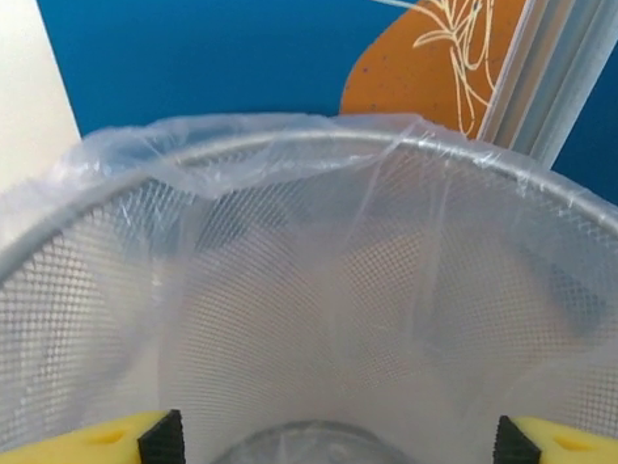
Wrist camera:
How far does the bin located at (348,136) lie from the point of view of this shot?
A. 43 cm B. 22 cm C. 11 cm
B

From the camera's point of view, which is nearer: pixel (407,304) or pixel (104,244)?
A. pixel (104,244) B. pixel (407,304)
A

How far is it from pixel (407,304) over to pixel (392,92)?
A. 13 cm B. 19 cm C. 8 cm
A

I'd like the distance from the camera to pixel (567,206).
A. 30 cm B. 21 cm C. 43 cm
B

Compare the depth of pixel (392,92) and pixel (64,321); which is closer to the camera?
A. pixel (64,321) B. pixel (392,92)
A

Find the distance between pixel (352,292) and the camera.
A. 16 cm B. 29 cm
B

